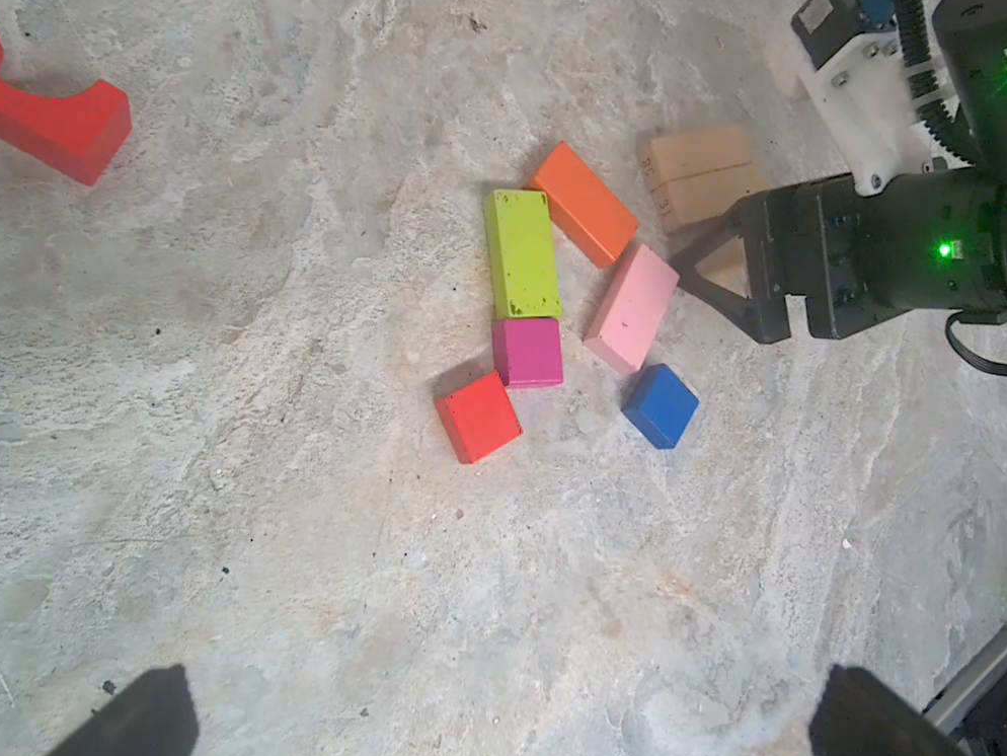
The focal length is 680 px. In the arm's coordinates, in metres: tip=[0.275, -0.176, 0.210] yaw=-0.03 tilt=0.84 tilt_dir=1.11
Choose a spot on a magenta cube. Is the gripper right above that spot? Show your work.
Magenta cube: at (529, 364)
Where the gripper would land: (278, 591)
Gap right in the image ≈ 0.102 m
Gap up in the image ≈ 0.090 m
Image right, in the arm's axes = (cos(yaw), sin(yaw)) = (cos(-0.03), sin(-0.03)) = (1.000, -0.030)
Image up, in the arm's axes = (-sin(yaw), cos(yaw)) = (0.030, 1.000)
Move = gap right * image right + gap up * image up = 0.102 * (1.000, -0.030) + 0.090 * (0.030, 1.000) = (0.105, 0.087) m
New position = tip + move = (0.275, -0.176) + (0.105, 0.087) = (0.380, -0.089) m
Length of the move = sqrt(0.105^2 + 0.087^2) = 0.136 m
Lined up (within 0.02 m)? 0.136 >= 0.02, so no
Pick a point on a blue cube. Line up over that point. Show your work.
Blue cube: at (664, 406)
Where the gripper would land: (278, 591)
Gap right in the image ≈ 0.181 m
Gap up in the image ≈ 0.076 m
Image right, in the arm's axes = (cos(yaw), sin(yaw)) = (cos(-0.03), sin(-0.03)) = (1.000, -0.030)
Image up, in the arm's axes = (-sin(yaw), cos(yaw)) = (0.030, 1.000)
Move = gap right * image right + gap up * image up = 0.181 * (1.000, -0.030) + 0.076 * (0.030, 1.000) = (0.183, 0.071) m
New position = tip + move = (0.275, -0.176) + (0.183, 0.071) = (0.458, -0.105) m
Length of the move = sqrt(0.183^2 + 0.071^2) = 0.196 m
Lined up to begin with (within 0.02 m)? 0.196 >= 0.02, so no
